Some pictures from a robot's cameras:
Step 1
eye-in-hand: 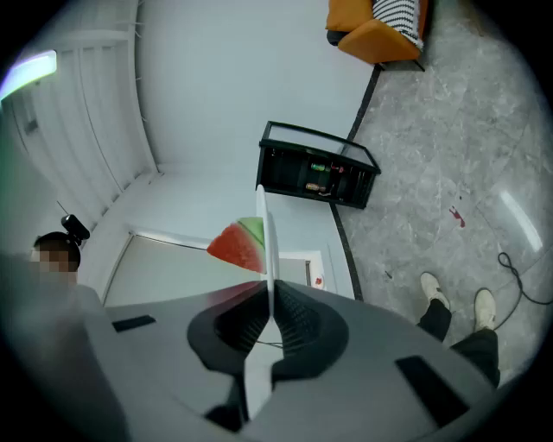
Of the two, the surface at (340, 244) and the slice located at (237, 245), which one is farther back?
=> the surface at (340, 244)
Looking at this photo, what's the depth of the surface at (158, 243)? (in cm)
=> roughly 111.2 cm
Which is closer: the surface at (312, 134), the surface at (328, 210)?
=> the surface at (312, 134)
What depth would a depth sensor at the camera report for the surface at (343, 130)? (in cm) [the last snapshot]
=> roughly 127.2 cm
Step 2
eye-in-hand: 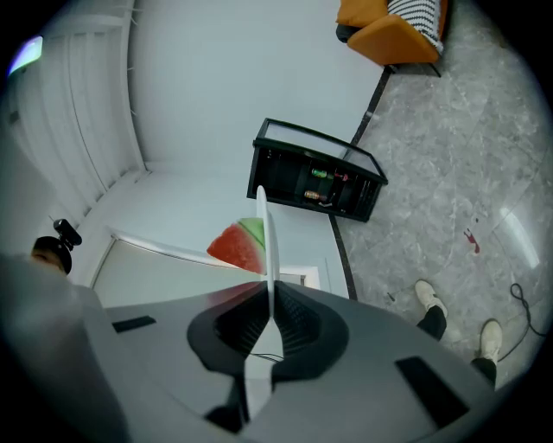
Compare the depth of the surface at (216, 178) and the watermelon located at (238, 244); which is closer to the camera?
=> the watermelon located at (238, 244)
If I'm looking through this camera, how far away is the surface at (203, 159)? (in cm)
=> roughly 142.0 cm
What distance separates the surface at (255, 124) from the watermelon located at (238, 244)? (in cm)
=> roughly 143.8 cm
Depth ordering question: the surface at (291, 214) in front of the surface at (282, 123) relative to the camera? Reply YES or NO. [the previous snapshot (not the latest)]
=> NO
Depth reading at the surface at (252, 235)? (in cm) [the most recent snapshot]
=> roughly 11.0 cm
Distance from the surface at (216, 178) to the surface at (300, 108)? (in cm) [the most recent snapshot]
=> roughly 130.7 cm
